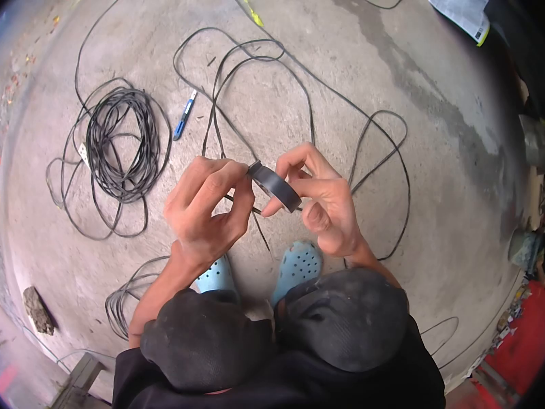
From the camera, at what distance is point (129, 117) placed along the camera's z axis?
48.9 cm

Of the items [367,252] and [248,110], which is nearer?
[367,252]

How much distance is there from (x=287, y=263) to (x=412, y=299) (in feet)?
1.885

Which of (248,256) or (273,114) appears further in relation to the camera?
(248,256)

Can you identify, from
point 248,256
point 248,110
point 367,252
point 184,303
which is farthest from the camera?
point 248,256

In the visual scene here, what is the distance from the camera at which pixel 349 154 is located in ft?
1.886

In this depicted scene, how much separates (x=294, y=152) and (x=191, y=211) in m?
0.119

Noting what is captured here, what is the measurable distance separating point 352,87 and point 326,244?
0.573m

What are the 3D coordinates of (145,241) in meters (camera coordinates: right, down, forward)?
(-0.388, 0.113, 0.552)

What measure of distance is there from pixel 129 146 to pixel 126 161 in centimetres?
4.6

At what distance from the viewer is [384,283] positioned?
192mm

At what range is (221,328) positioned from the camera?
0.156 m

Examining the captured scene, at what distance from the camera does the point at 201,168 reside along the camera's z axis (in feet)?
0.573

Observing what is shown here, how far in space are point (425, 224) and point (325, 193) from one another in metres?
0.671

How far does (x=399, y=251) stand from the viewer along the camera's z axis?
63.7 cm

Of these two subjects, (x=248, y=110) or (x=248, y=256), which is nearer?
(x=248, y=110)

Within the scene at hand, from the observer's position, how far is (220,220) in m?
0.203

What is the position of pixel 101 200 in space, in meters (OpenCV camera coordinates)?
(-0.552, -0.018, 0.514)

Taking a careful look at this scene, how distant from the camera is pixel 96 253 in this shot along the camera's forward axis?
0.529m

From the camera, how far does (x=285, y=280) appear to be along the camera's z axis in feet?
1.823

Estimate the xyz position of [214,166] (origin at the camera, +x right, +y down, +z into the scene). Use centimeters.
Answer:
(-5.1, -3.4, 18.1)

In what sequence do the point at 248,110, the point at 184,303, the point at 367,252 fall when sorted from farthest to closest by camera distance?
the point at 248,110, the point at 367,252, the point at 184,303

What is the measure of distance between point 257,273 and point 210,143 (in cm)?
39.3
